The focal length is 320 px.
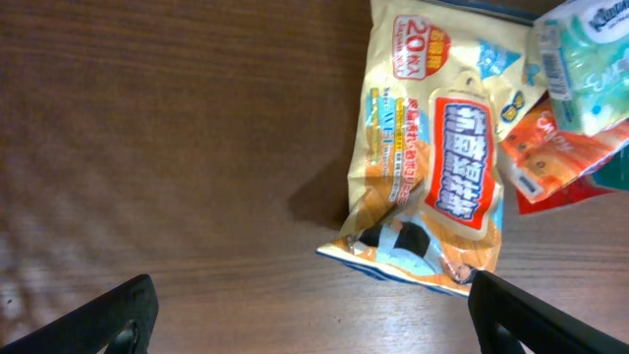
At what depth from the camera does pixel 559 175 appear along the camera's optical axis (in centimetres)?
20.1

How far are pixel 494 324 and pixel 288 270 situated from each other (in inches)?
7.83

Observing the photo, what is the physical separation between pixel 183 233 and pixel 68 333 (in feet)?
0.616

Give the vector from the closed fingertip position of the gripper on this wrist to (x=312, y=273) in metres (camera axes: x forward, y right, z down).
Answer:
(0.174, -0.002, 0.047)

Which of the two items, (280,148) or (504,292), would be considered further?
(280,148)

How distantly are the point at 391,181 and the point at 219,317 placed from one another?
0.587ft

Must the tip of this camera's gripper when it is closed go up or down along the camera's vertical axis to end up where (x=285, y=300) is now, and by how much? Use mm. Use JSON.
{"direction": "down", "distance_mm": 70}

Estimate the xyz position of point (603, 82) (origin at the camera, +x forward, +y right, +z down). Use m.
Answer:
(0.179, 0.164, -0.054)

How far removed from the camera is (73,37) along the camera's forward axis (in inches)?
7.95

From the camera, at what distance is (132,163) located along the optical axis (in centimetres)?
22.5

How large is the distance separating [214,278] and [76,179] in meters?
0.123

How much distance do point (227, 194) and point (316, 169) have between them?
2.79 inches

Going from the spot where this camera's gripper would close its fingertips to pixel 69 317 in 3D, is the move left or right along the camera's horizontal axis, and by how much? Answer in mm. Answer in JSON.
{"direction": "left", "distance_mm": 52}

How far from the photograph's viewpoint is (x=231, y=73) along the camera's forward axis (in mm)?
224

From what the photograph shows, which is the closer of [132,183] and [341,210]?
[132,183]

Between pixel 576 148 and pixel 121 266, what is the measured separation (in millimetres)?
328

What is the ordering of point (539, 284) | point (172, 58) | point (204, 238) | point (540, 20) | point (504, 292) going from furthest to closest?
point (539, 284), point (204, 238), point (172, 58), point (540, 20), point (504, 292)

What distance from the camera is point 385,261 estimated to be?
222 millimetres

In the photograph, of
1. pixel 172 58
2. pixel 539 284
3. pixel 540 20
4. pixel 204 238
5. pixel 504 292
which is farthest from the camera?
pixel 539 284

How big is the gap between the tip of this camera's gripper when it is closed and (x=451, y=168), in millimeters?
148

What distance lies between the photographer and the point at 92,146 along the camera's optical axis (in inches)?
8.58

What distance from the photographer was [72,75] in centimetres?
20.6

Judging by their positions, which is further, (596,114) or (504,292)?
(596,114)

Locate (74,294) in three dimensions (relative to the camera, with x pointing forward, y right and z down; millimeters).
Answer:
(239, -182, 88)

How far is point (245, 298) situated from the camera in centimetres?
26.4

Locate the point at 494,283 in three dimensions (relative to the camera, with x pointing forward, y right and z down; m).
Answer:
(0.083, 0.047, 0.028)

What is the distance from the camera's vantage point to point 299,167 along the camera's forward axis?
24.7 cm
